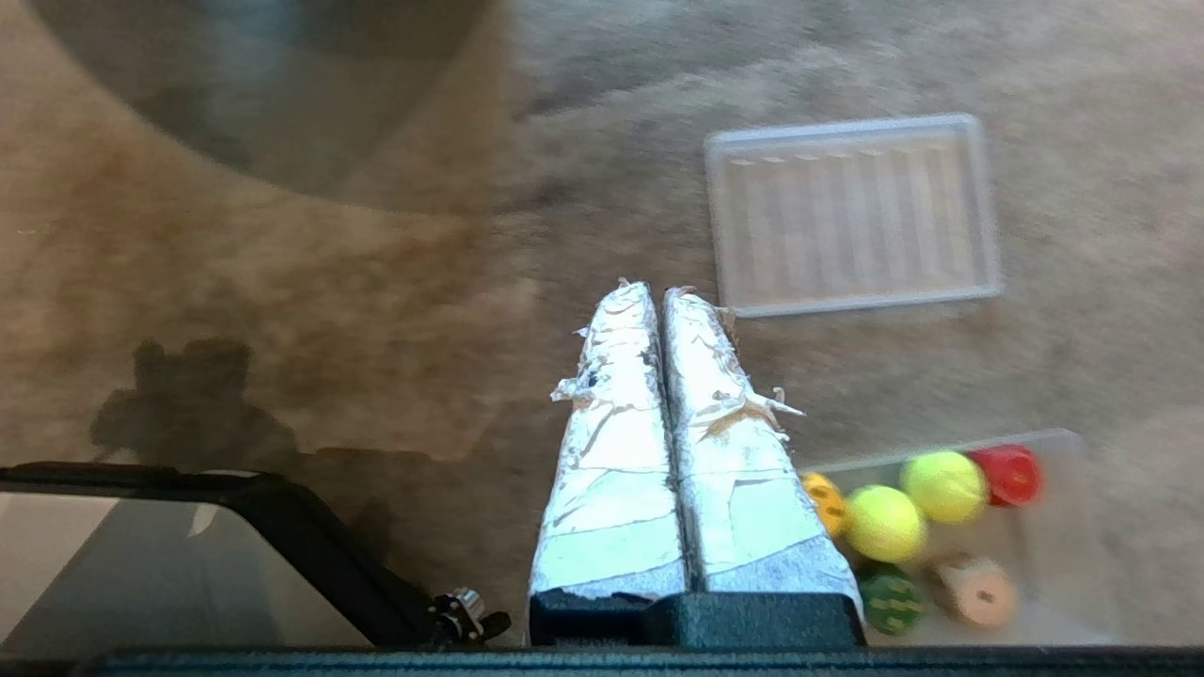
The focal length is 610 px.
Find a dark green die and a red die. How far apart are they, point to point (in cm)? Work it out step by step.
Dark green die: pixel (890, 603), depth ≈ 52.3 cm
Red die: pixel (1008, 474), depth ≈ 53.6 cm
Gap in the image plane ≈ 15.7 cm
Depth gap = 53.6 − 52.3 = 1.3 cm
Total distance = √(gap in the image plane² + depth gap²) = √(15.7² + 1.3²) = 15.8 cm
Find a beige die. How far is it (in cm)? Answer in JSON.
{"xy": [979, 592], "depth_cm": 52.8}
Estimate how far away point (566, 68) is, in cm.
62.0
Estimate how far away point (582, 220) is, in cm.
60.7
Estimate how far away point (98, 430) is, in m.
0.594
